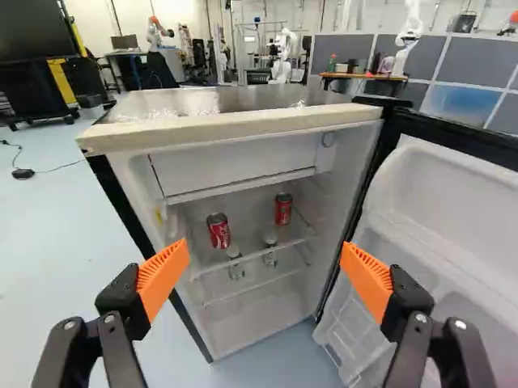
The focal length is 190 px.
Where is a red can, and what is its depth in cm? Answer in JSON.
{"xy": [217, 230], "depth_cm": 54.0}
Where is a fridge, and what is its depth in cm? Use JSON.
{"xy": [244, 331], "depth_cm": 74.8}
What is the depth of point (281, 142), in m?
0.391
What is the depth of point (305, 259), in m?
0.753
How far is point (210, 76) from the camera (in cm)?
679.0
